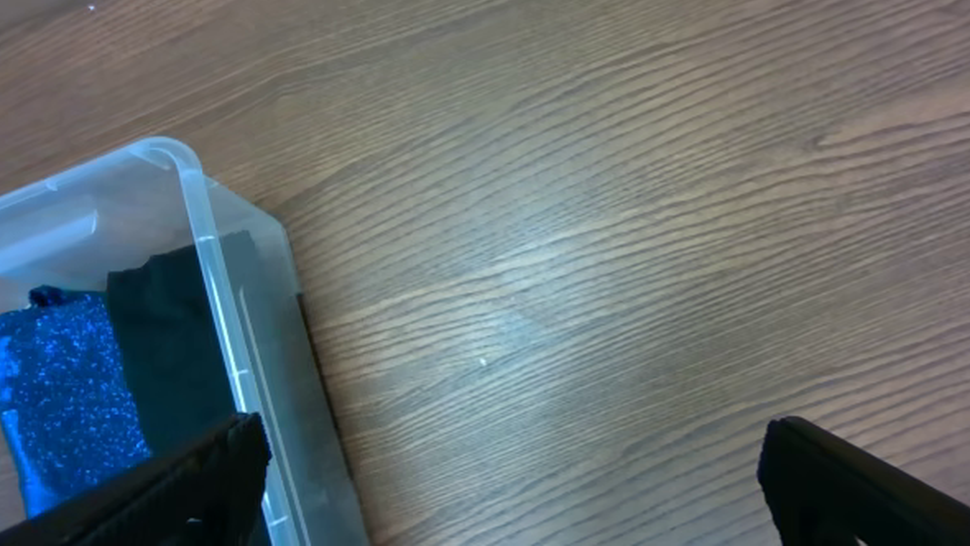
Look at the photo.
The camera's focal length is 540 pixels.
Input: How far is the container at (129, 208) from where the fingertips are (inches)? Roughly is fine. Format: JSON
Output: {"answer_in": 15}
